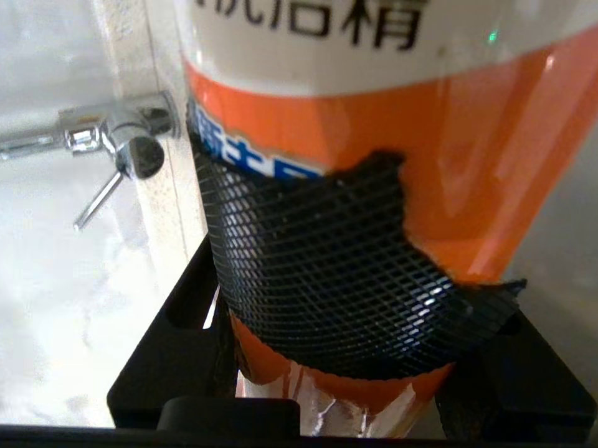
Q1. Compute the depth of the spot at pixel (117, 106) in camera coordinates.
Options: 25 cm | 10 cm | 16 cm | 40 cm
A1. 40 cm

Q2. Is the spot at pixel (580, 289) nearer the camera than the spot at pixel (91, 52), or is it the reverse?
Options: the spot at pixel (580, 289) | the spot at pixel (91, 52)
A2. the spot at pixel (580, 289)

Q3. How far from the spot at pixel (597, 264) is the spot at pixel (128, 260)?
Options: 29 cm | 55 cm
A3. 55 cm

